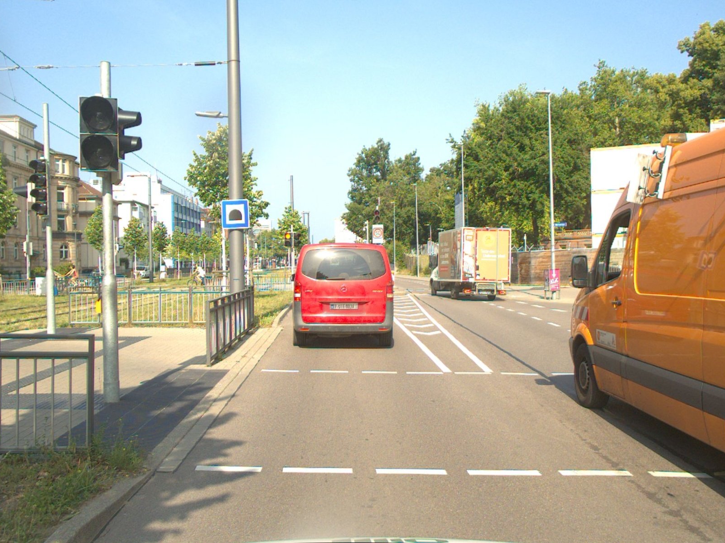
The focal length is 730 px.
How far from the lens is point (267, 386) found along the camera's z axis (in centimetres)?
917

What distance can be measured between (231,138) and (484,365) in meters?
17.1

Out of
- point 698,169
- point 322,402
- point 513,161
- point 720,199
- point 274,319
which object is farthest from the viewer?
point 513,161

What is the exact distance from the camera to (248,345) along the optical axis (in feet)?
44.3

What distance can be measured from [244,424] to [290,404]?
1.01 meters

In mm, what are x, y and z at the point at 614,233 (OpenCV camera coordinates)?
(2585, -369, 7547)

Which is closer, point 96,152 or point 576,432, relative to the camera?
point 576,432

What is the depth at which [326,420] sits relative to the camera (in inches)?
285

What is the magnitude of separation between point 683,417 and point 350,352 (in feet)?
24.2

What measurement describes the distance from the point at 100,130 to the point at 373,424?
402 centimetres

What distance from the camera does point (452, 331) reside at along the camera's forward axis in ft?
54.2

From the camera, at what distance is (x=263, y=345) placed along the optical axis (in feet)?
44.5

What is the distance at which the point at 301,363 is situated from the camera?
1131 cm

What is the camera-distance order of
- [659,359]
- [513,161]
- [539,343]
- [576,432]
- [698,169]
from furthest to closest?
[513,161], [539,343], [576,432], [659,359], [698,169]

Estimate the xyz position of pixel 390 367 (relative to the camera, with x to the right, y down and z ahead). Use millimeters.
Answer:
(417, 1367, 10983)

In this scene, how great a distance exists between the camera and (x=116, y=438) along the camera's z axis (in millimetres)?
6193

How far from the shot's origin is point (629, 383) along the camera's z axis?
701 centimetres

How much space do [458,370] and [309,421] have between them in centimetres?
390

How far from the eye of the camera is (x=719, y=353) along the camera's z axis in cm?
518

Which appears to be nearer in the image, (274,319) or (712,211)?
(712,211)

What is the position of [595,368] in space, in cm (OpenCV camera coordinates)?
(255, 101, 807)

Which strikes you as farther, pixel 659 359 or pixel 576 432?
pixel 576 432

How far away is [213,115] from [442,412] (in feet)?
34.6
